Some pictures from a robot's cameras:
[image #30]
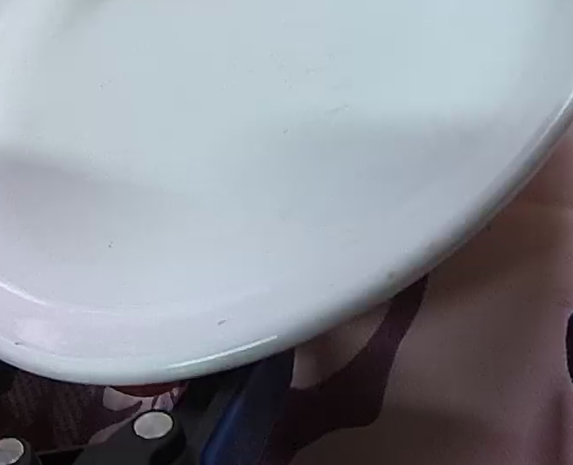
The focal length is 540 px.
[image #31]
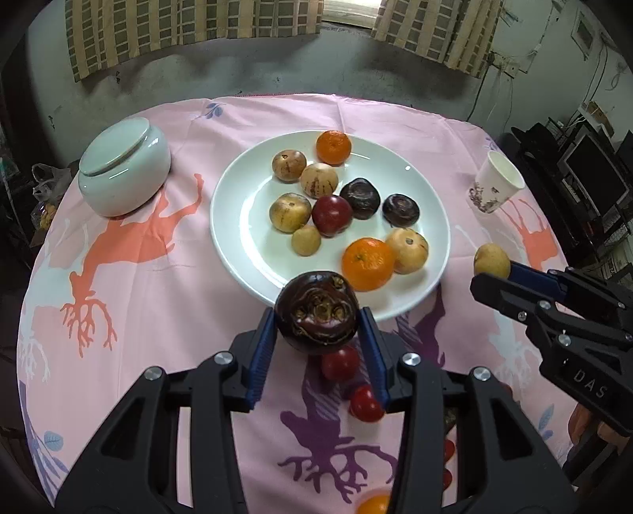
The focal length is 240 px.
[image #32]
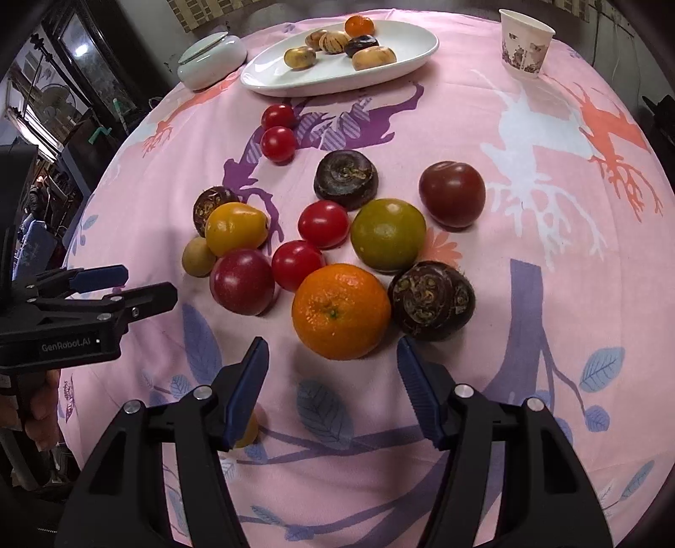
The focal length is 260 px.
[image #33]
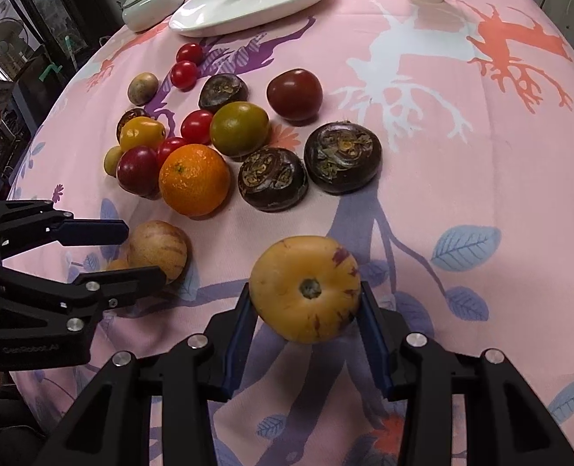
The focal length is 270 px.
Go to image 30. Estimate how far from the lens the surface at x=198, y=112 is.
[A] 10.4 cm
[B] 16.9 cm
[B]
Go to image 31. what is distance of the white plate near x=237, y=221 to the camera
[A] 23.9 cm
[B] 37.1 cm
[A]
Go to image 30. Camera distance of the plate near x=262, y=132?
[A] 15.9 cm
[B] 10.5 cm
[A]
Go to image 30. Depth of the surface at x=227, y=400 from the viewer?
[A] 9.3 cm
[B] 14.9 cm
[A]
